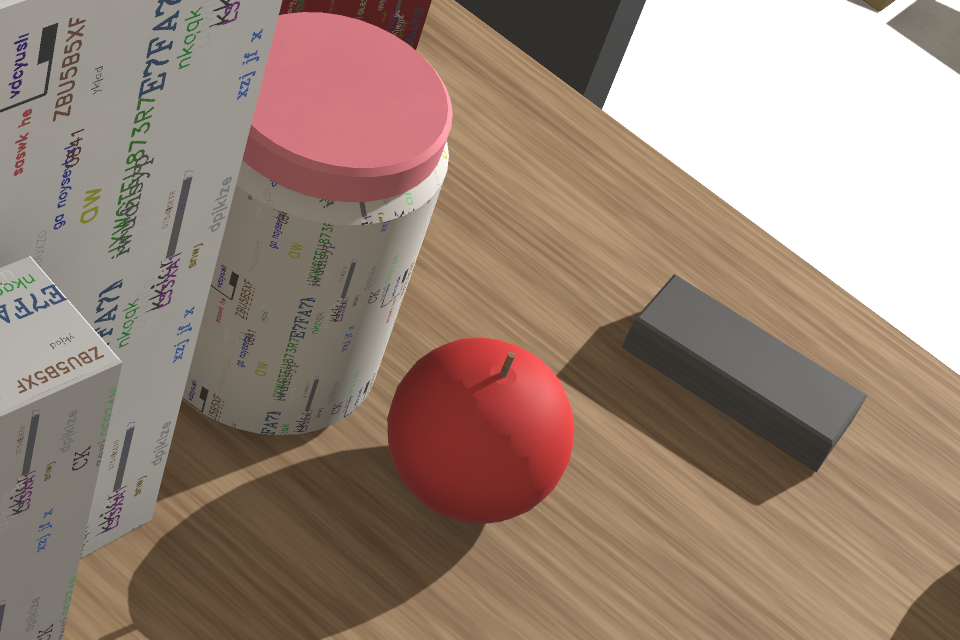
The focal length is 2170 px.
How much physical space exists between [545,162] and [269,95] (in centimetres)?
23.6

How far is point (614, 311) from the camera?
2.791ft

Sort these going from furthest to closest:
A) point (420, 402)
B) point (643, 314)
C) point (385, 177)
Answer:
point (643, 314) > point (420, 402) > point (385, 177)

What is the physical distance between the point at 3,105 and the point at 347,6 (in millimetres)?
372

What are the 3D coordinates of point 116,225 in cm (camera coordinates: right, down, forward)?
(-9.8, -2.5, 58.3)

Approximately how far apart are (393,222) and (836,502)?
0.737 feet

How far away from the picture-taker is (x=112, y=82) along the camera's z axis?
537mm

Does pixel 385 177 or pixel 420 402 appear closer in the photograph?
pixel 385 177

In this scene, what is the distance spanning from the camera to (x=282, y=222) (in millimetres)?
682

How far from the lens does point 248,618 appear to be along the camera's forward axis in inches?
27.90

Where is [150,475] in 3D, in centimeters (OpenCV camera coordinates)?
(-10.6, 5.0, 70.1)

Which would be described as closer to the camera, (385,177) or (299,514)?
(385,177)

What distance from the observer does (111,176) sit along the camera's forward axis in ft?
1.854

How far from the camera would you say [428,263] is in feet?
2.761

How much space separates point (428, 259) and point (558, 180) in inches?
3.18

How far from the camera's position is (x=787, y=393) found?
818mm

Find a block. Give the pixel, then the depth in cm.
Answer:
[744, 372], 82.0 cm

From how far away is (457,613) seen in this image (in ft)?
2.402
